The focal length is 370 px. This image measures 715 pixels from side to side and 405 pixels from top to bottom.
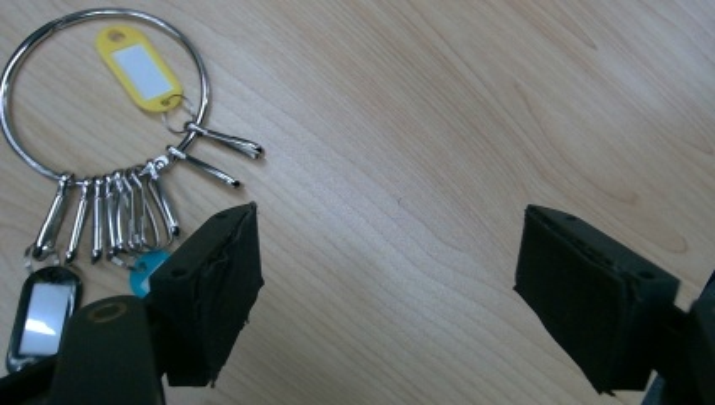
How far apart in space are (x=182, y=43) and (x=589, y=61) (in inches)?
9.19

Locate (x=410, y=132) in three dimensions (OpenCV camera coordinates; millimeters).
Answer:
(29, -37, 196)

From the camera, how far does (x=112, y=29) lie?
0.570 feet

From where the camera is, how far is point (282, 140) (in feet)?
0.599

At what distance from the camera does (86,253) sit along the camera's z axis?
160 mm

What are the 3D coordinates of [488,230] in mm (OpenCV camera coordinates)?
(71, 15, 198)

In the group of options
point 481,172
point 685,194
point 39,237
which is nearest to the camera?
point 39,237

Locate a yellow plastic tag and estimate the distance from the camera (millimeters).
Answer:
[139,70], 173 millimeters

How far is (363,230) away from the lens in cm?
18.5

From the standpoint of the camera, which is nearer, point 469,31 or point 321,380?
point 321,380

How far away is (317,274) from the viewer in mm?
178

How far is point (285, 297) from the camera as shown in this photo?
17.4cm

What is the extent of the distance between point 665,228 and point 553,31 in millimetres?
137

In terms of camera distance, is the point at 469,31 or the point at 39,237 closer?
the point at 39,237

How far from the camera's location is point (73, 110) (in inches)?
6.55

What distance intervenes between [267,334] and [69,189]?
0.359ft

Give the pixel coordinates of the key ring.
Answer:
(102, 83)

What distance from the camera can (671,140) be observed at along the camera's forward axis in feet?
0.751

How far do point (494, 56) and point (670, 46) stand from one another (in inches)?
5.05
